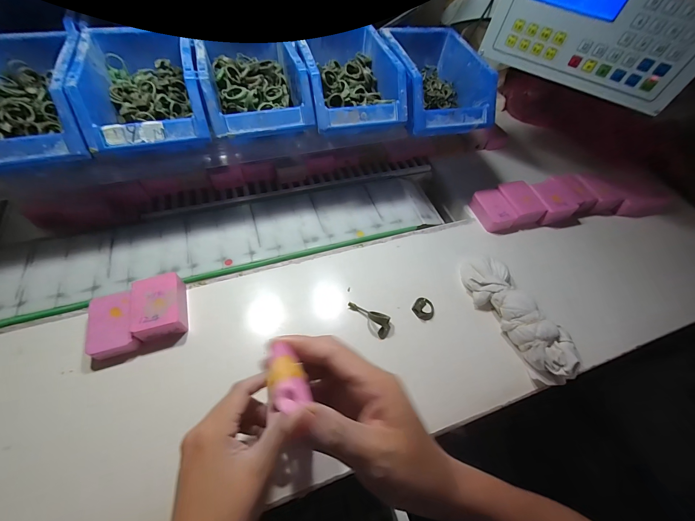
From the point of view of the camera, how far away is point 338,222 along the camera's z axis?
1.494ft

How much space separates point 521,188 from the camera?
1.643ft

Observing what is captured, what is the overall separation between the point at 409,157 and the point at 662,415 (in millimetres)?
987

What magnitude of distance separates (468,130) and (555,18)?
16.4 cm

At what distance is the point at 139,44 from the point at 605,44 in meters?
0.599

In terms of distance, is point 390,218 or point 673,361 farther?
point 673,361

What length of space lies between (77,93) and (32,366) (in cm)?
35.4

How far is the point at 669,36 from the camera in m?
0.342

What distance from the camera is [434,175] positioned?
561 mm

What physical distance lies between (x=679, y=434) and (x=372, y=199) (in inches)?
41.05

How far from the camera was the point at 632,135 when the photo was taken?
609mm

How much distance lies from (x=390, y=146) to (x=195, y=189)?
35.5cm

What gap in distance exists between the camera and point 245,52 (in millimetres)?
435

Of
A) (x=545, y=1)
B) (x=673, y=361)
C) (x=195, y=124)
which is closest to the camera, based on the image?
(x=195, y=124)

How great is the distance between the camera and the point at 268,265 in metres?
0.413

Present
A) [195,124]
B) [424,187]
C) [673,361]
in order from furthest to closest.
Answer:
[673,361] > [424,187] > [195,124]

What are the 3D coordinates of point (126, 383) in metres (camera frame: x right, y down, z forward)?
(-0.380, 0.211, 0.506)

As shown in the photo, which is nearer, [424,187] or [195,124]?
[195,124]

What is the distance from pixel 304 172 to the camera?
0.507 meters

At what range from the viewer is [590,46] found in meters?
0.380

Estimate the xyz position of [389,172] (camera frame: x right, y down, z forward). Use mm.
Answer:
(78, -163, 545)

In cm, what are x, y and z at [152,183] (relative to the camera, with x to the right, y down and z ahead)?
(-30.2, -11.8, 45.4)
